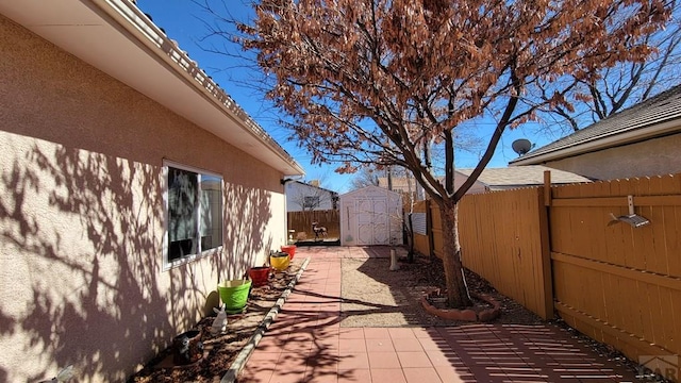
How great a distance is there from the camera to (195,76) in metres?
3.67

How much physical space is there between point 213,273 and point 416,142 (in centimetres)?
416

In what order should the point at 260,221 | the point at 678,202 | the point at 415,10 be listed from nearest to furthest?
1. the point at 678,202
2. the point at 415,10
3. the point at 260,221

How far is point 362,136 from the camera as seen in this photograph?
773 centimetres

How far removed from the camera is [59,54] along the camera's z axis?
2.91m

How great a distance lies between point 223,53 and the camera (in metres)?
5.68

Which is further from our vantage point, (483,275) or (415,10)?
(483,275)

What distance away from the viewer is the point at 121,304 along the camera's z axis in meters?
3.54

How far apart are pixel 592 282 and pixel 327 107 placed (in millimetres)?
5190

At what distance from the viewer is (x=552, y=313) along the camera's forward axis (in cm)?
500

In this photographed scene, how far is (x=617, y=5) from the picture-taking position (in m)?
4.82

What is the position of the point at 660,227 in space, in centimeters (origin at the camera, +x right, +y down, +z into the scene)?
(292, 33, 329)

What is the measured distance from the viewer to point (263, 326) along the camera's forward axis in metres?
5.02

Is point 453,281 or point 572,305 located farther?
point 453,281

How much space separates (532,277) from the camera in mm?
5348

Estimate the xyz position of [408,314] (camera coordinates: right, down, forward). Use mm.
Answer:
(1055, 1920, 5633)

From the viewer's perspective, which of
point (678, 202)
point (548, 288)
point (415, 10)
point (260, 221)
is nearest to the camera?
point (678, 202)

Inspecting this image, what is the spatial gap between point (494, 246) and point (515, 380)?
3.70 metres

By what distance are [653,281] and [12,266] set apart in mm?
5197

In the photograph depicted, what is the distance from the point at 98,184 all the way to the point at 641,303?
530 cm

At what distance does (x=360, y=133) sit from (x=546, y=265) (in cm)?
427

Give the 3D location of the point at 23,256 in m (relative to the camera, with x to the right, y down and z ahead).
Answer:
(-2.20, 0.46, 2.51)
